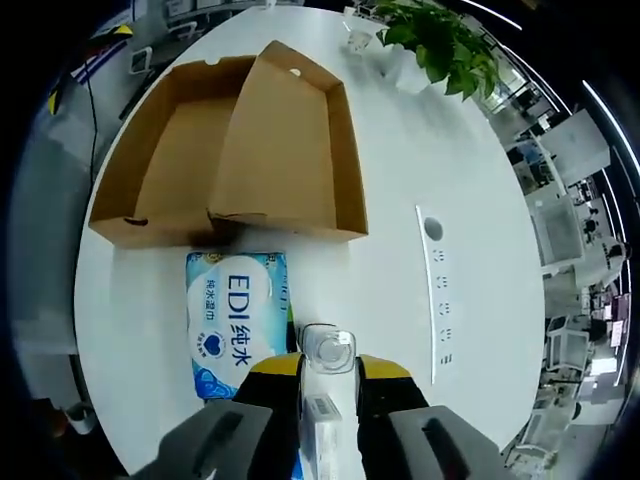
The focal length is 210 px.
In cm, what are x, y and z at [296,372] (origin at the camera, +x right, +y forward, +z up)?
(-1.5, 8.2, -5.0)

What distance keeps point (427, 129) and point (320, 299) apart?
1.467 ft

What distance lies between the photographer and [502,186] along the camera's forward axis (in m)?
0.462

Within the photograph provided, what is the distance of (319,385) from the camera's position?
0.218 meters

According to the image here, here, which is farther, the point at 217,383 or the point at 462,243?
the point at 462,243

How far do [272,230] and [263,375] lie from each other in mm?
189

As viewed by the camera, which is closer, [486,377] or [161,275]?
[161,275]

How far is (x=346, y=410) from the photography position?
0.219 meters

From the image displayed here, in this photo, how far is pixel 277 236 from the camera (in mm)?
243

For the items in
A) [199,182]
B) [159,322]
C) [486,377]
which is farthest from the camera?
[486,377]

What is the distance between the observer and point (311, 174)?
241 millimetres

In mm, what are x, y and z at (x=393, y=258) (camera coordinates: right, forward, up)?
(87, 281, -1)

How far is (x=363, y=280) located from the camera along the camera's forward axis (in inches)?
10.31

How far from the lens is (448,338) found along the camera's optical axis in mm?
283

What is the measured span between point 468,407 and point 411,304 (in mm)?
281

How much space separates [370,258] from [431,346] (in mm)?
165

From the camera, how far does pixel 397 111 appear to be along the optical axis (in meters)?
0.374

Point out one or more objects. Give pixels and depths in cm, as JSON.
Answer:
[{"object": "box lid", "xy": [285, 151], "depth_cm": 21.3}, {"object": "pack", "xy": [238, 318], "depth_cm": 15.2}]
